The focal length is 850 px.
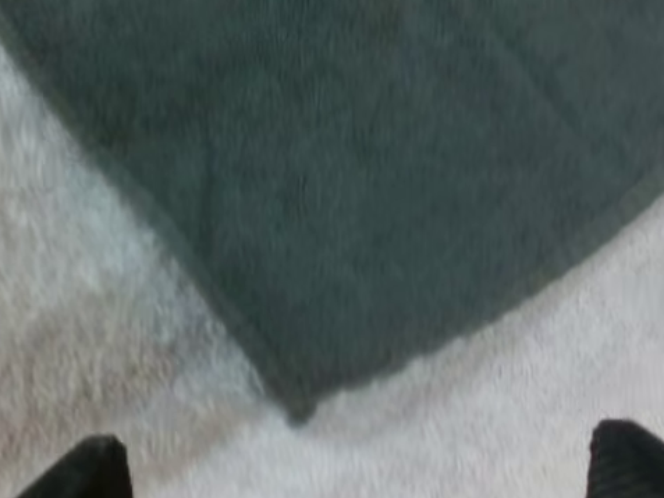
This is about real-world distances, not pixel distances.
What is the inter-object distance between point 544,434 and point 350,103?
13.9 cm

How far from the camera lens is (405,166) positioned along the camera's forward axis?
0.978 feet

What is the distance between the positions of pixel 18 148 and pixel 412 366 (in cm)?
15.0

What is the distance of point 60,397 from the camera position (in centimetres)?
27.4

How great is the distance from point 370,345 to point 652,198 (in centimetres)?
12.0

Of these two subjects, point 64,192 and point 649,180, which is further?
point 649,180

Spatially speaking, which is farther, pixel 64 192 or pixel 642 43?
pixel 642 43

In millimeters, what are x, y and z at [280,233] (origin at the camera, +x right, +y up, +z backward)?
(-18, 5, -288)

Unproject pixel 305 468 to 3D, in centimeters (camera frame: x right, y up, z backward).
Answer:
(-0.9, -7.6, -29.1)

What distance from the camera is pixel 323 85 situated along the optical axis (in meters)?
0.292

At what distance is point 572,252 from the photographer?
312 mm

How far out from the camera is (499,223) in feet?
1.002

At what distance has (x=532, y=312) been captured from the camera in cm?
30.8

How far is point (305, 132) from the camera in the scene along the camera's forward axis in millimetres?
290

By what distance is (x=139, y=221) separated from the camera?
0.916 ft

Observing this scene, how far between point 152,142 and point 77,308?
0.059 m

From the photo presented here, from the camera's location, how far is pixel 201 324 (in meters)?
0.284

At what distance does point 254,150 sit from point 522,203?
9.9 cm

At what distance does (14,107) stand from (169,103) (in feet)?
0.158

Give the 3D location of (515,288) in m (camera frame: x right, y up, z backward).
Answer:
(0.066, -0.014, -0.307)
